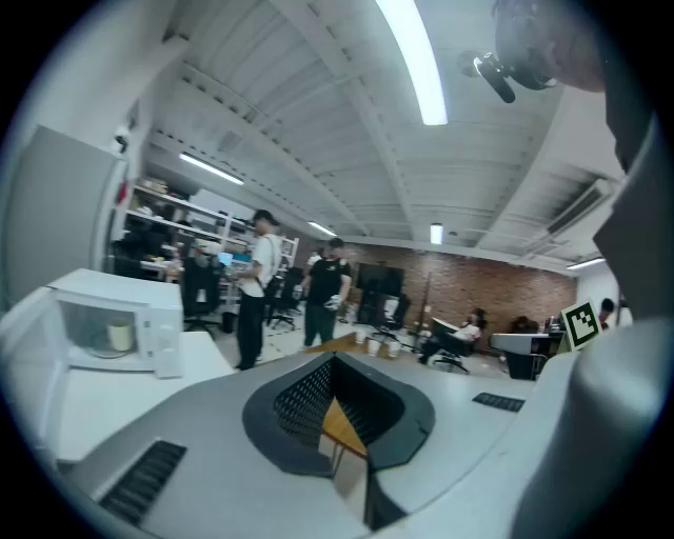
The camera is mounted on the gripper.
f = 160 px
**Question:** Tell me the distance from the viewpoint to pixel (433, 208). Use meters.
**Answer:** Close to 2.646 meters.

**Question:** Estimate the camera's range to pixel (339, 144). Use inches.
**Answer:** 70.0 inches.

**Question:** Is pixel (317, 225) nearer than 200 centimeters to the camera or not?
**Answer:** Nope

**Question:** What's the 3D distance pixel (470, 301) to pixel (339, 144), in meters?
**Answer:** 4.187 meters or so.

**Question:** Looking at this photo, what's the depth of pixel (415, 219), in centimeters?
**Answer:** It's roughly 329.7 centimeters from the lens.

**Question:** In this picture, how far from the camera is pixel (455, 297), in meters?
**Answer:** Roughly 3.299 meters from the viewpoint.

